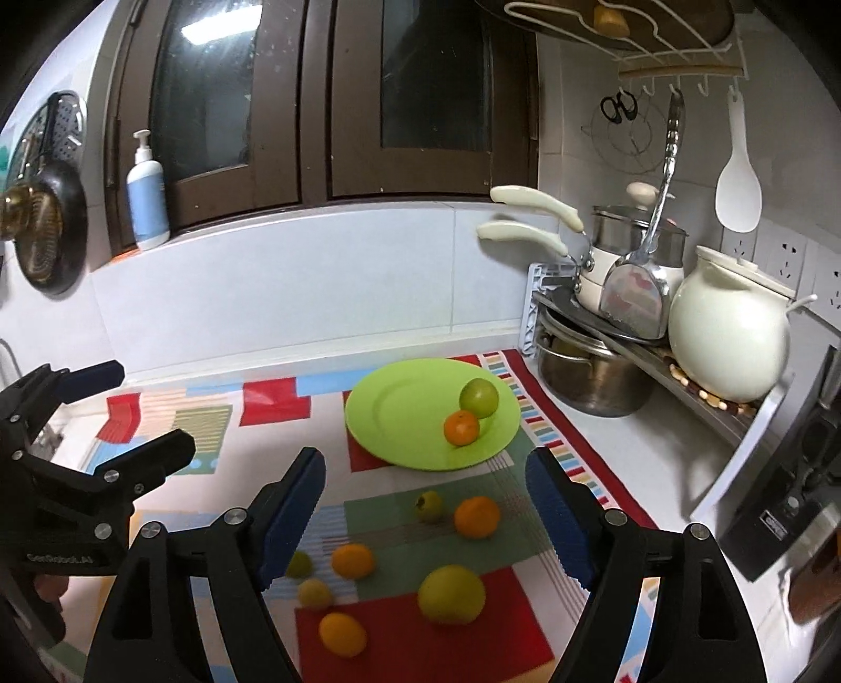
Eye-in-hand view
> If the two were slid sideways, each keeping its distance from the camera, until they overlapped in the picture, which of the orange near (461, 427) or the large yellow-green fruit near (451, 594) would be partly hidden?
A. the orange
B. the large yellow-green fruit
A
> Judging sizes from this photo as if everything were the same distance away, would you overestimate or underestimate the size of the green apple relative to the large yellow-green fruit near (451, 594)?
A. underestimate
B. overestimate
A
